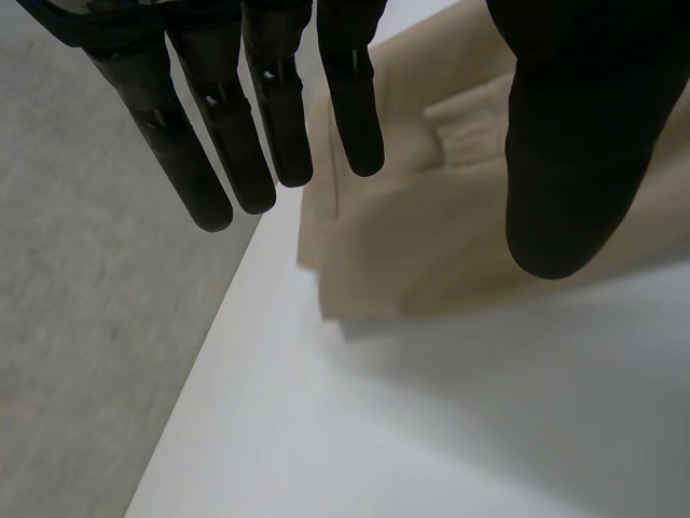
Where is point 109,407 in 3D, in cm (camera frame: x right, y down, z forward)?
(-27.5, 16.8, 48.7)

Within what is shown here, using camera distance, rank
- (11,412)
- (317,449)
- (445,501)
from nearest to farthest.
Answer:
(445,501) < (317,449) < (11,412)

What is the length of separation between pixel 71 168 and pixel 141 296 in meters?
0.17

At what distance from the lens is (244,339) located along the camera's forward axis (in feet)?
1.52

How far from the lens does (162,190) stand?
53.5 centimetres

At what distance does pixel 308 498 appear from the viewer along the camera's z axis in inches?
10.84

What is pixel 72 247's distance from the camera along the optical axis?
47.9cm

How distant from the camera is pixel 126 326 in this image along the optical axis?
0.50 m

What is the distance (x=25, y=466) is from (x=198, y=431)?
0.19 meters

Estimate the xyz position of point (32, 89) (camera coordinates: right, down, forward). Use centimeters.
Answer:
(-35.1, -19.5, 47.0)

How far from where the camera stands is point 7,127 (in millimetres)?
455

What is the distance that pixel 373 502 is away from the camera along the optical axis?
24.0 centimetres

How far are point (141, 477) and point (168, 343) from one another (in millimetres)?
158

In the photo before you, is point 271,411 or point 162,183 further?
point 162,183

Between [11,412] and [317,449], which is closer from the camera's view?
[317,449]

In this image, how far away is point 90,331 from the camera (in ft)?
1.58

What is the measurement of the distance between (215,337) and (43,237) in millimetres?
219
